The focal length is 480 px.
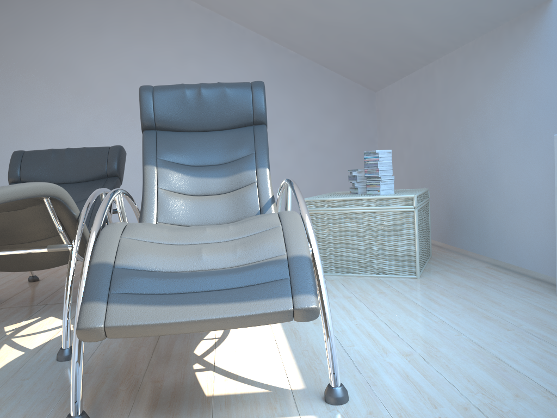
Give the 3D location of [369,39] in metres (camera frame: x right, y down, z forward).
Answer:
(0.75, -1.41, 4.00)

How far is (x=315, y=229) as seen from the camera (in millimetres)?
3183

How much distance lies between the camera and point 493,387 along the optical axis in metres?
1.49

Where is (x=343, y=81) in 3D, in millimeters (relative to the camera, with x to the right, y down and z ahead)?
(712, -1397, 5284)

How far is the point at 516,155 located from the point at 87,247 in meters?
2.45

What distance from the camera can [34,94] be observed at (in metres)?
4.93

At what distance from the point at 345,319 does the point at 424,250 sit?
124cm

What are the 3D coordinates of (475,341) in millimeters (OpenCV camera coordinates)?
(762, 513, 1869)

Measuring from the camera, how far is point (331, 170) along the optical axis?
210 inches

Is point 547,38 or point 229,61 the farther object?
point 229,61

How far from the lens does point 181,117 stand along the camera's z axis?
2.77 meters

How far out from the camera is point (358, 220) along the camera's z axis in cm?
306

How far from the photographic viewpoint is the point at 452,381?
1.54 metres

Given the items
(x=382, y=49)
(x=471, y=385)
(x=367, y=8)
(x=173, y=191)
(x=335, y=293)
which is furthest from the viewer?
(x=382, y=49)

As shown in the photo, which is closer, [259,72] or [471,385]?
[471,385]

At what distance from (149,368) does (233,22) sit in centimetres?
419

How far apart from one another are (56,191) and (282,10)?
9.50 feet

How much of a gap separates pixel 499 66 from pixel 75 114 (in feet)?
13.1

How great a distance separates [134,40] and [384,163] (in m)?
3.21

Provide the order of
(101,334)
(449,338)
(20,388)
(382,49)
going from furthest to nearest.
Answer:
(382,49), (449,338), (20,388), (101,334)

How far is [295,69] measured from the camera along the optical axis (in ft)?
17.1

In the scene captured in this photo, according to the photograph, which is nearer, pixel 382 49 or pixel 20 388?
pixel 20 388

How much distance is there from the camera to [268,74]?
5.19 meters
